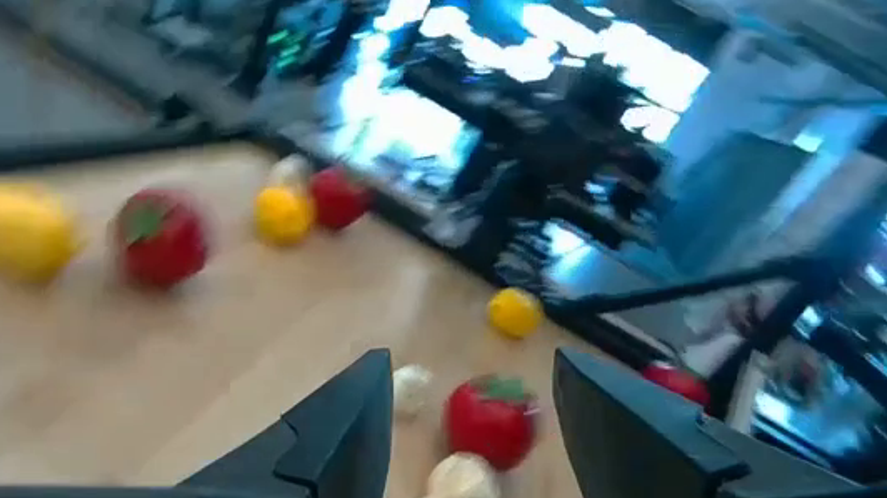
- How wide is the yellow lemon seen at (514, 310), for grasping purposes in centimeters? Number only.
= 6.2
- What's the as-the-crow-flies distance from the yellow lemon seen at (514, 310) to the toy tomato seen at (492, 412) in centimeters? Number only.
= 24.7
